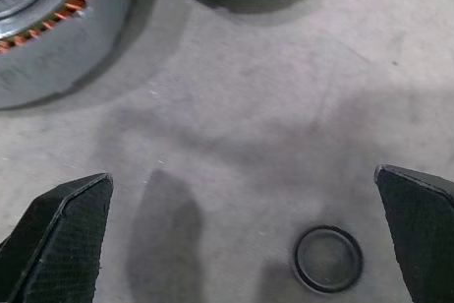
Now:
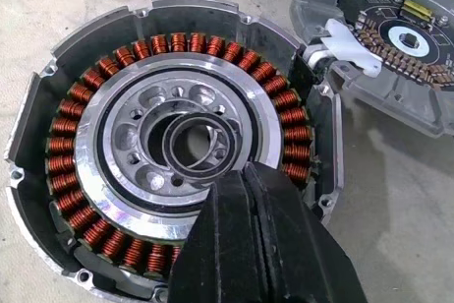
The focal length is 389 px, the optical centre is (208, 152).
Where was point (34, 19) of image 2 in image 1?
out of view
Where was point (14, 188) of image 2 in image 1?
out of view
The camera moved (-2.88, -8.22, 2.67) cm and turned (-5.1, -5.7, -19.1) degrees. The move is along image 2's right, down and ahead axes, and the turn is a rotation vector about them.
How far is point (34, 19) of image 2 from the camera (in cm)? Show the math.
In image 1: out of view, so can't triangulate
Depth by eye ≈ 15.9 cm
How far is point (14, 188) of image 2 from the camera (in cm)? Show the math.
In image 1: out of view, so can't triangulate
Depth by eye ≈ 10.1 cm
